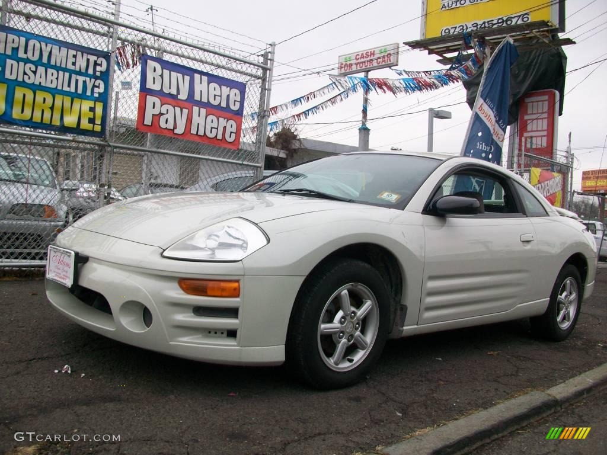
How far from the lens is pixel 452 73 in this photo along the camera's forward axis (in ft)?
38.0

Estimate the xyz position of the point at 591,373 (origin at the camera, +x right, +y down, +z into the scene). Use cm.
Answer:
(192, 97, 352)

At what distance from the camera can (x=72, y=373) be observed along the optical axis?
107 inches

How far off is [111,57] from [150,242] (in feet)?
10.8

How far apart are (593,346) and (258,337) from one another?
3.26 m

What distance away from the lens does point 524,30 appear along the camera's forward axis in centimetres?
1342

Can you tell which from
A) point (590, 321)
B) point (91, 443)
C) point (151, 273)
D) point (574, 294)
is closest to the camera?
point (91, 443)

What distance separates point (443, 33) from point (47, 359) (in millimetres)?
14907

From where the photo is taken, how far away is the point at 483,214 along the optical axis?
3.79 metres

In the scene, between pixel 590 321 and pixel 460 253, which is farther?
pixel 590 321

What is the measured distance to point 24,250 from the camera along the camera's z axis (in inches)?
196

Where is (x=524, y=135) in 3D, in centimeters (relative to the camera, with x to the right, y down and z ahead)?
(591, -247, 1415)

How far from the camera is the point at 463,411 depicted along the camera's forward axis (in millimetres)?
2734

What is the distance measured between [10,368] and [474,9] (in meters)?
15.3

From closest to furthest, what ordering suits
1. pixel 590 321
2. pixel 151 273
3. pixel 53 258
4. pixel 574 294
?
pixel 151 273
pixel 53 258
pixel 574 294
pixel 590 321

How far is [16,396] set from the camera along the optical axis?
241 cm

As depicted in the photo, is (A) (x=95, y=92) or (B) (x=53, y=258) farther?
(A) (x=95, y=92)

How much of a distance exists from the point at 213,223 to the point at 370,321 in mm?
1028

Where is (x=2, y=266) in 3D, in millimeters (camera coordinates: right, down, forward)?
(-2775, 363, 4867)

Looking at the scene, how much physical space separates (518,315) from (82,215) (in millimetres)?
4182

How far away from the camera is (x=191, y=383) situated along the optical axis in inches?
107

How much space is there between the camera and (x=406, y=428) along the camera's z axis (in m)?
2.47

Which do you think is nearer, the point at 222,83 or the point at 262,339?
the point at 262,339
